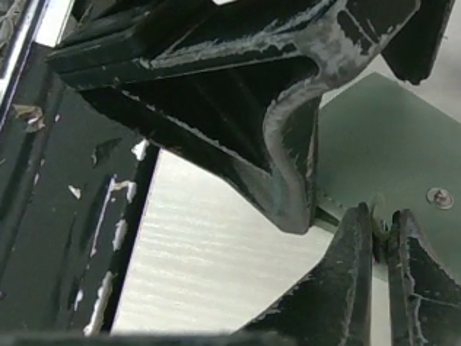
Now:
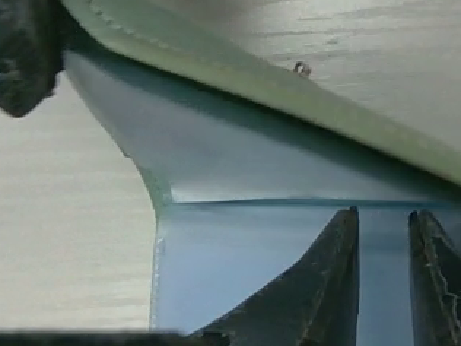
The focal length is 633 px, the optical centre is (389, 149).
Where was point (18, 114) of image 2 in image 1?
moved
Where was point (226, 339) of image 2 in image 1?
on the gripper
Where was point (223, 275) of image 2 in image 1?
hidden
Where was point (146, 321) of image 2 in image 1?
hidden
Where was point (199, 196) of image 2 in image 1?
hidden
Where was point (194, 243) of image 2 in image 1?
hidden
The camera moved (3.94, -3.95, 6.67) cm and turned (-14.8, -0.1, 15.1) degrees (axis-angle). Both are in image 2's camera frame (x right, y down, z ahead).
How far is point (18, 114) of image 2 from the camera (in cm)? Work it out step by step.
Same point in image 1: it moved, so can't triangulate
Estimated depth: about 12.0 cm
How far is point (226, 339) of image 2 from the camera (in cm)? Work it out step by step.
Same point in image 1: it moves with the camera, so can't triangulate
Estimated depth: about 7.5 cm
